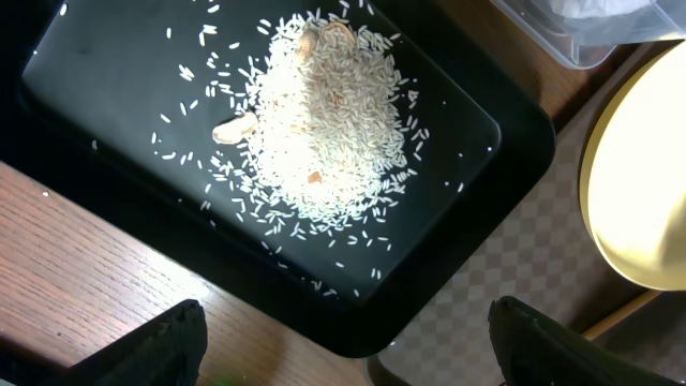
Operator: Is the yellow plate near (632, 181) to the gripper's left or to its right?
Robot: Right, I think.
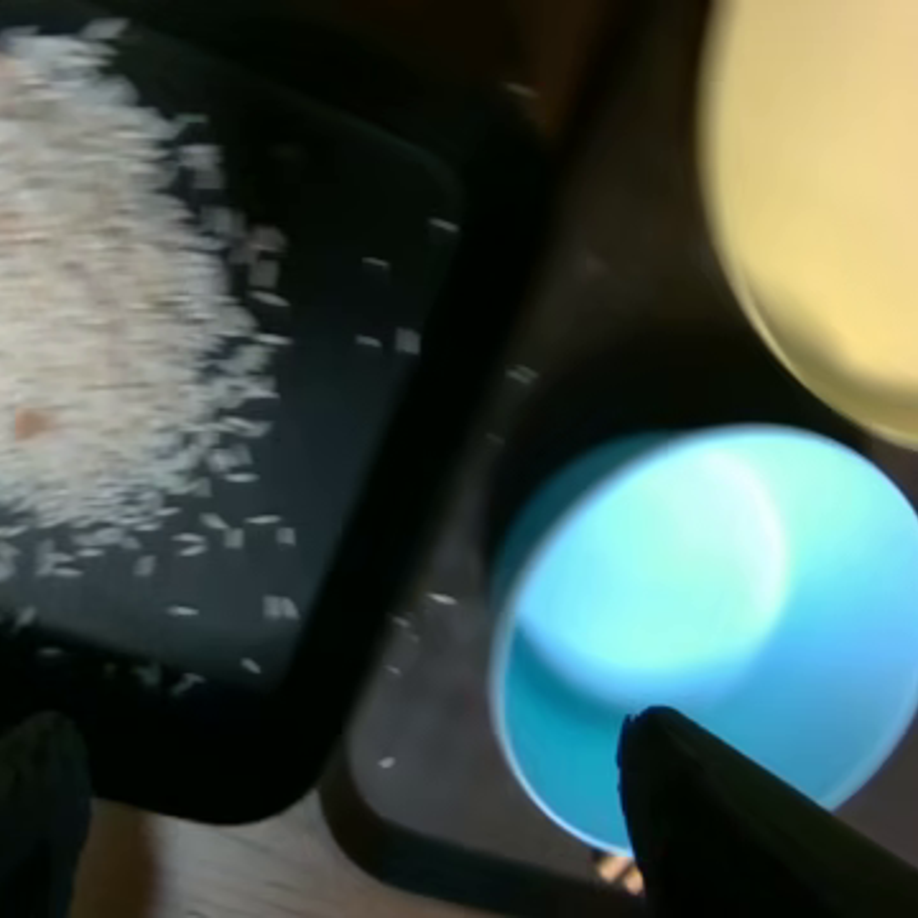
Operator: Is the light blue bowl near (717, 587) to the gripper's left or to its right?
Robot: Right, I think.
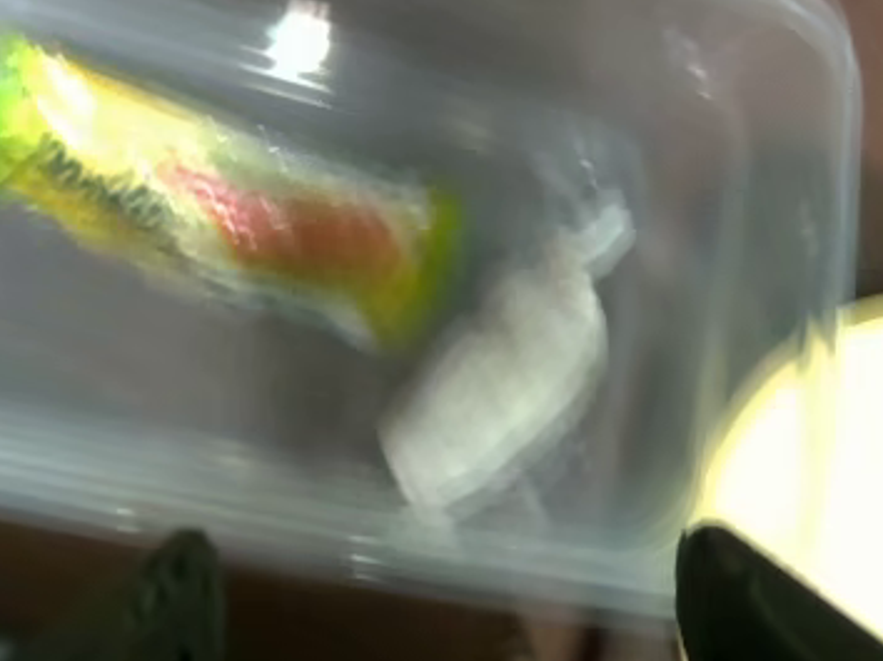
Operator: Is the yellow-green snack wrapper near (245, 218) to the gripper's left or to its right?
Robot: Left, I think.
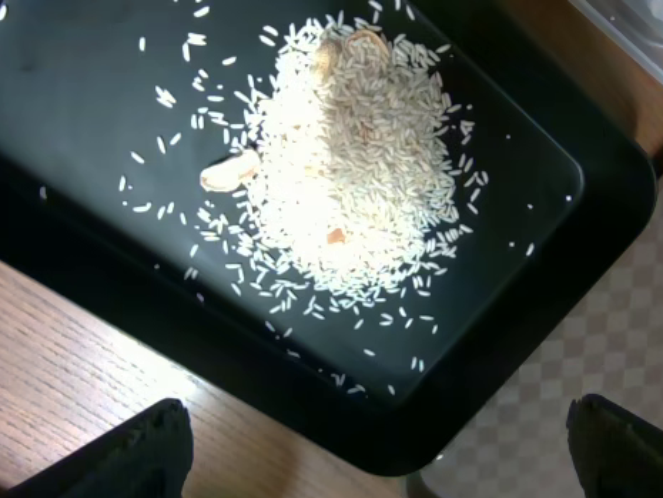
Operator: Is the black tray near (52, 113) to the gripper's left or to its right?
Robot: Left, I think.
